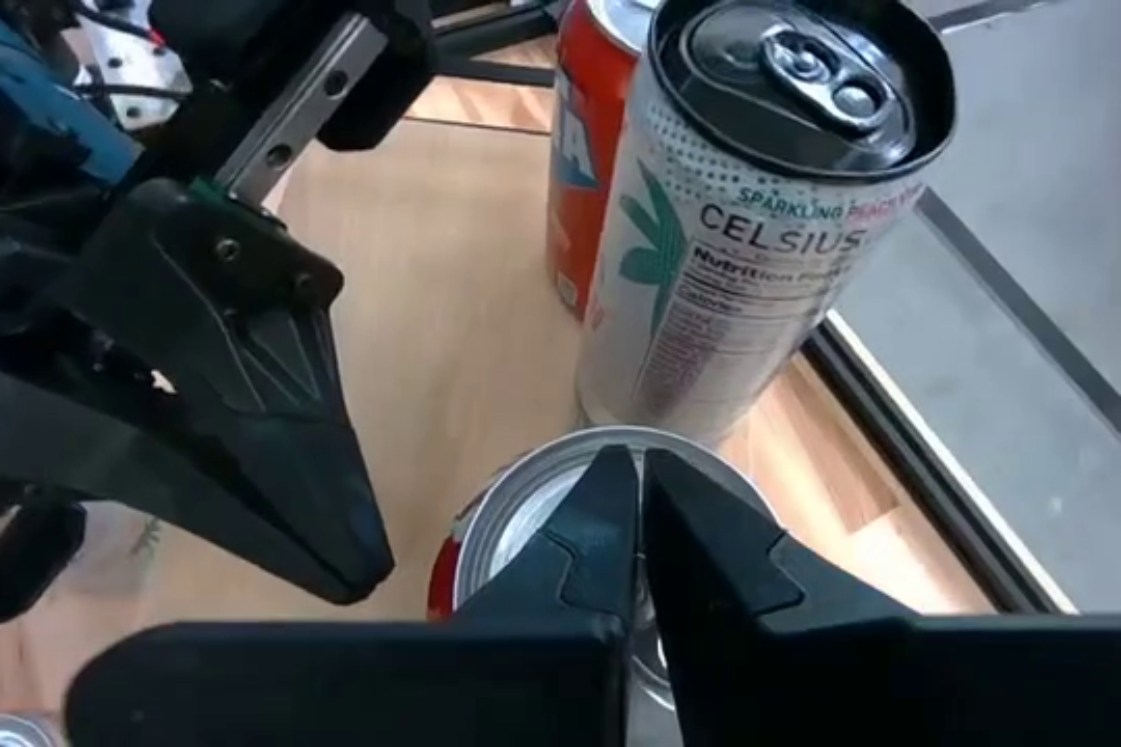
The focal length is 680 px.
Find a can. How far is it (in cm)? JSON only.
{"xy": [791, 111], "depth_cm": 10.9}
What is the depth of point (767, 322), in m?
0.135
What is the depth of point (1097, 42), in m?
2.046
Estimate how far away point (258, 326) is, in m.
0.148
